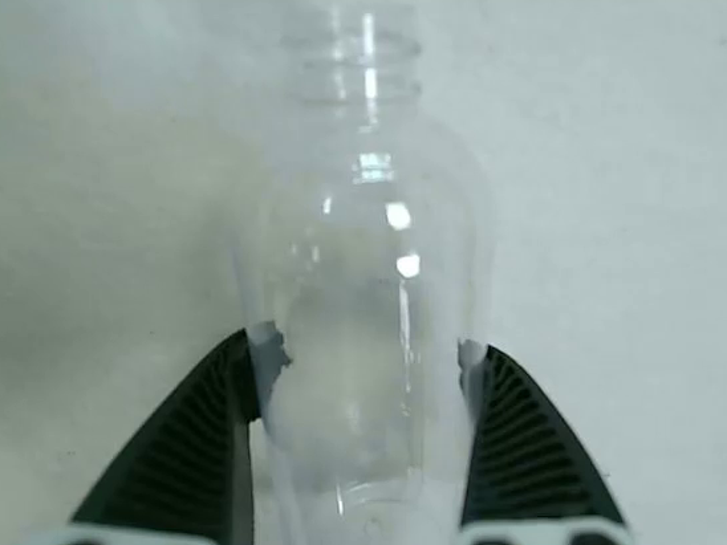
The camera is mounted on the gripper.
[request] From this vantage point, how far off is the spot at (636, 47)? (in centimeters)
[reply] 12.8 cm
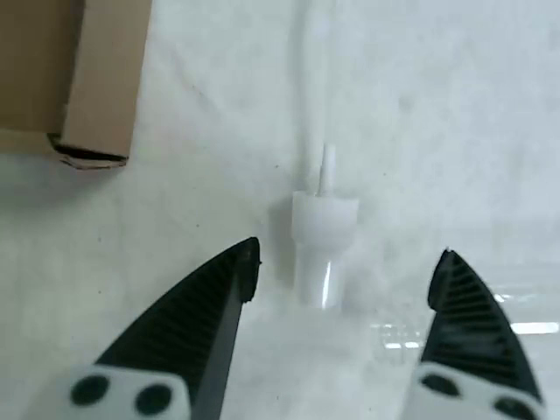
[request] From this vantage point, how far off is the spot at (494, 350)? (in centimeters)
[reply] 8.7 cm
